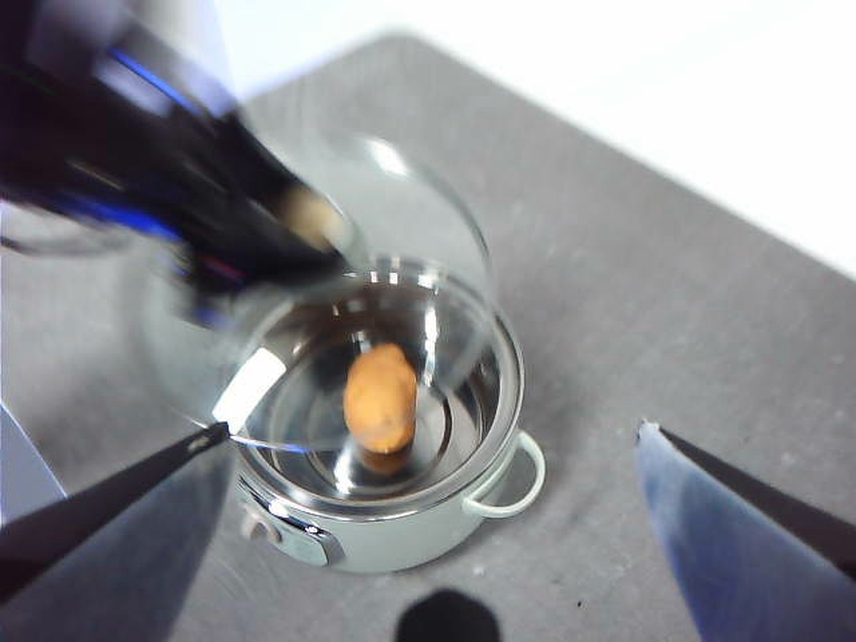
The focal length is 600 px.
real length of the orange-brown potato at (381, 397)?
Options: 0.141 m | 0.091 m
0.091 m
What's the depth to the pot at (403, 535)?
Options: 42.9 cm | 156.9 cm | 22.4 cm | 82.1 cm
42.9 cm
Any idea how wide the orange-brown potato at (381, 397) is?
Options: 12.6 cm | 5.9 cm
5.9 cm
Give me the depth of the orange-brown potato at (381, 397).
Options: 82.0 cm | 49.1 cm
49.1 cm
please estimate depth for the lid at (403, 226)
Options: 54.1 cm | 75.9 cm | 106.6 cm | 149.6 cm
75.9 cm
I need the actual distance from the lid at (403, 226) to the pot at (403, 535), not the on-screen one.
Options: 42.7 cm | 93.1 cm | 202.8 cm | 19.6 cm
42.7 cm
